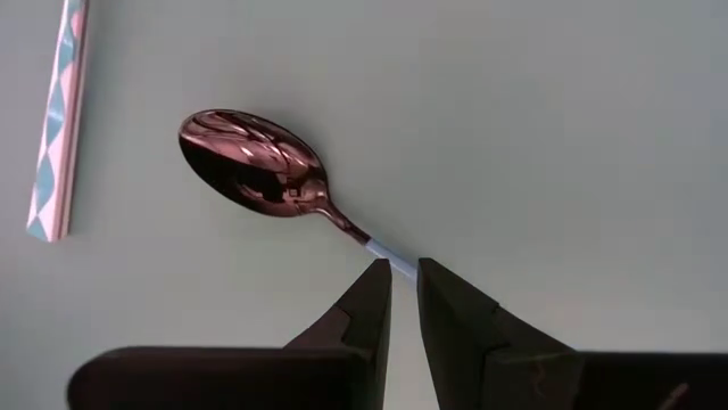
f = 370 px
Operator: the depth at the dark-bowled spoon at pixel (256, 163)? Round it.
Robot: About 15 centimeters.
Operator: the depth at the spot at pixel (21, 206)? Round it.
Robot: About 17 centimeters.
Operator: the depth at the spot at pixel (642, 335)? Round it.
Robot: About 17 centimeters.
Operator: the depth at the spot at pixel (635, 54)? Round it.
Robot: About 13 centimeters.
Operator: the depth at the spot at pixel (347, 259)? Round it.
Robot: About 17 centimeters.
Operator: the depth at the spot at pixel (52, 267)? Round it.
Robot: About 18 centimeters.
